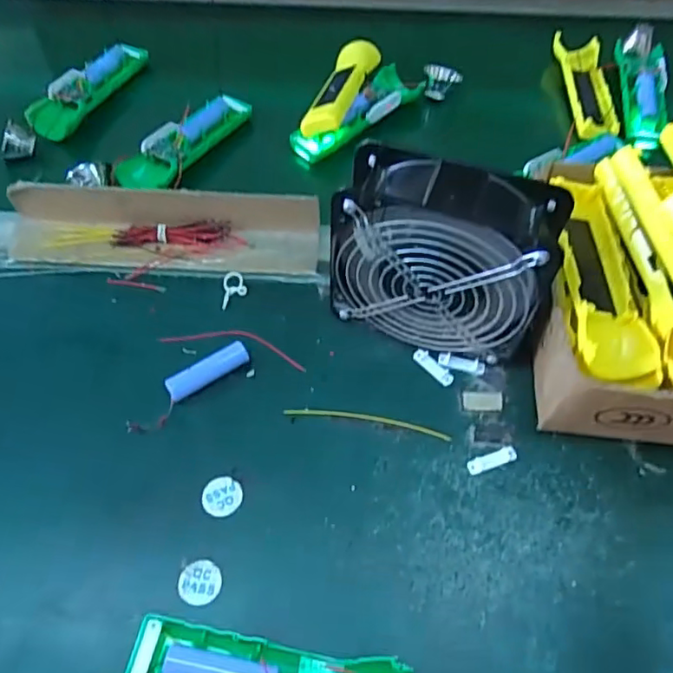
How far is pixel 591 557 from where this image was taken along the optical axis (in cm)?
39.2

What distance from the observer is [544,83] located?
0.750m

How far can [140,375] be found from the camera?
46.0 cm

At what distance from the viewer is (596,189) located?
1.500 feet

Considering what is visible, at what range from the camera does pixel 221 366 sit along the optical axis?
456 mm

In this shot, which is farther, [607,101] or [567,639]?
[607,101]

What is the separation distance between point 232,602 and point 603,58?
715 mm

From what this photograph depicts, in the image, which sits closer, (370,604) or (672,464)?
(370,604)

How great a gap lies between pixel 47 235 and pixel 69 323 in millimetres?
101

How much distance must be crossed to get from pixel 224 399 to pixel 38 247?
239 mm

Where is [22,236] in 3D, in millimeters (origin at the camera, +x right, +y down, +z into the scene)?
(-290, -93, 538)

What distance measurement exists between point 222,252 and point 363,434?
212 millimetres

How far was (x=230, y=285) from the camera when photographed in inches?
20.07

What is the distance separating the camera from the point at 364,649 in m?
0.363

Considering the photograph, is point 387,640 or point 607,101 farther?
point 607,101

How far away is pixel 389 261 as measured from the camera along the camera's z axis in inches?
15.87

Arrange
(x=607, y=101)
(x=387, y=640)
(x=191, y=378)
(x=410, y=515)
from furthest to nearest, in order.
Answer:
1. (x=607, y=101)
2. (x=191, y=378)
3. (x=410, y=515)
4. (x=387, y=640)

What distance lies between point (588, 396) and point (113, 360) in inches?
14.07

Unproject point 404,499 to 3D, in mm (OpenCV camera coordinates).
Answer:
(48, 116, 412)

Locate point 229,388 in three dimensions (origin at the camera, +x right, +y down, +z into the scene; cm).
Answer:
(-8.5, 4.1, 45.8)

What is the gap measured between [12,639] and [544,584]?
1.105 ft

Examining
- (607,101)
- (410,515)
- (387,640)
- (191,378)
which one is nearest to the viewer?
(387,640)

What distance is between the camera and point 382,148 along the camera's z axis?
1.302ft
